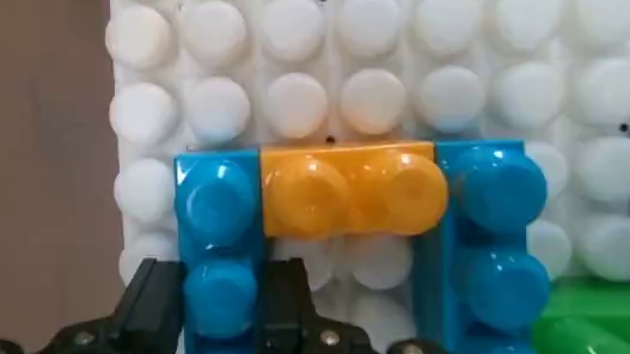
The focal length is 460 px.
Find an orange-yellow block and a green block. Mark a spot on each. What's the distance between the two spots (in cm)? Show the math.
Orange-yellow block: at (350, 191), depth: about 15.4 cm
Green block: at (585, 346), depth: about 15.2 cm
Offset across the image: about 9.2 cm
Depth offset = 15.4 - 15.2 = 0.2 cm
Distance = sqrt(offset across the image^2 + depth offset^2) = sqrt(9.2^2 + 0.2^2) = 9.2 cm
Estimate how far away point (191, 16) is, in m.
0.187
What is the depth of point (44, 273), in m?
0.233
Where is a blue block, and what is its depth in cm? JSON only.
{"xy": [221, 281], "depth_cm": 13.0}
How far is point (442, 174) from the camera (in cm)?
16.0
